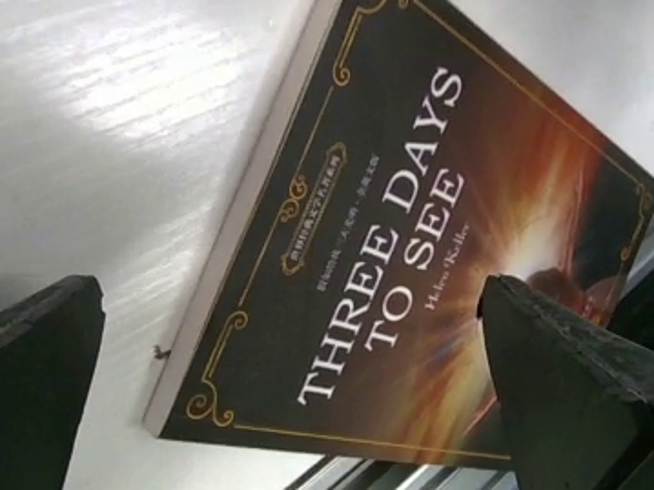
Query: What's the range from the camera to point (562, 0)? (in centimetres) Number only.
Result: 26
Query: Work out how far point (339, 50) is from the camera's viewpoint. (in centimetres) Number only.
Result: 19
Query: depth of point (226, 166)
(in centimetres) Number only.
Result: 19
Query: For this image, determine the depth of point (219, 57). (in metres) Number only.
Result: 0.18
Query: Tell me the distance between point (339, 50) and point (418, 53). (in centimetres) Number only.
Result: 3
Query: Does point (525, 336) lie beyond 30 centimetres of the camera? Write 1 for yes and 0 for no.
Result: 0
